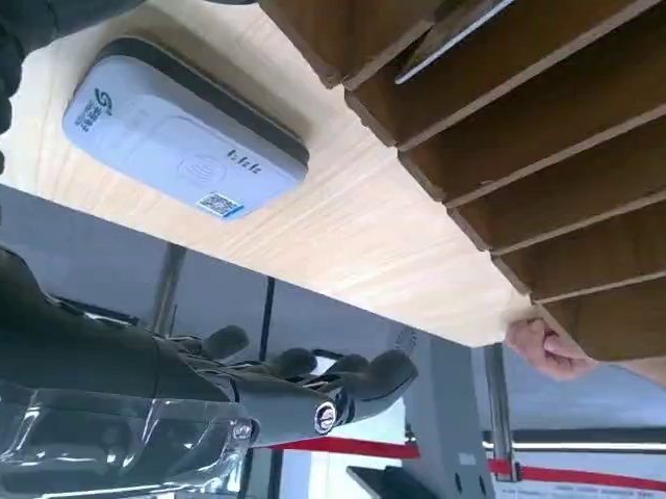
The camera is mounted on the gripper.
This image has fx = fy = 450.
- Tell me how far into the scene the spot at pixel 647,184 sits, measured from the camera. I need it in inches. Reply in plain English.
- It's 5.2 inches away.
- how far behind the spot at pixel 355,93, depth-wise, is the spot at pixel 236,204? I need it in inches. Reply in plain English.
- It's 6.1 inches deeper.
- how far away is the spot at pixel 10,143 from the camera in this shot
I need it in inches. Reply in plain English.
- That's 11.1 inches.
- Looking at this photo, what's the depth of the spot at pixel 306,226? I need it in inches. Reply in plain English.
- The spot at pixel 306,226 sits about 14.5 inches away.
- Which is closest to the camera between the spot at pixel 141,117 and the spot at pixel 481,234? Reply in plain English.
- The spot at pixel 481,234.
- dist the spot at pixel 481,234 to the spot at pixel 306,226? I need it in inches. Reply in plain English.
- Around 8.7 inches, point to point.
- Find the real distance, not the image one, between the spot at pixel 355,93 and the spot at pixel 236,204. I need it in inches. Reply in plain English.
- Best guess: 6.7 inches.
